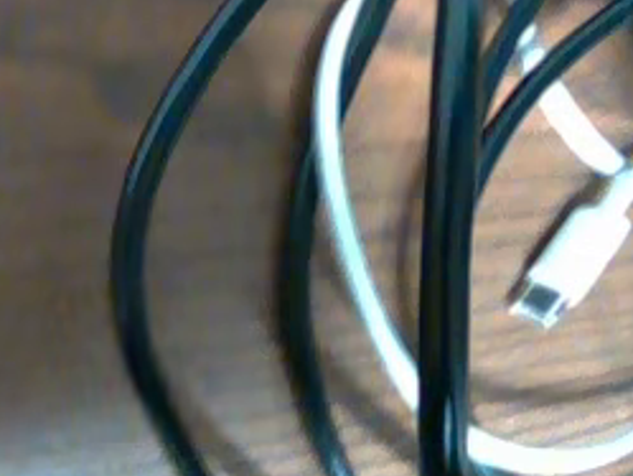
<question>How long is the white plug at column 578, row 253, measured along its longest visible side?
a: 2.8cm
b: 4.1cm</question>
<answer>a</answer>
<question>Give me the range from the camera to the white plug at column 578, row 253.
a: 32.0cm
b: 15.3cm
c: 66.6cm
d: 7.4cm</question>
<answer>b</answer>
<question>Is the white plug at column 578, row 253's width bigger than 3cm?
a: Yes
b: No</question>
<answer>b</answer>
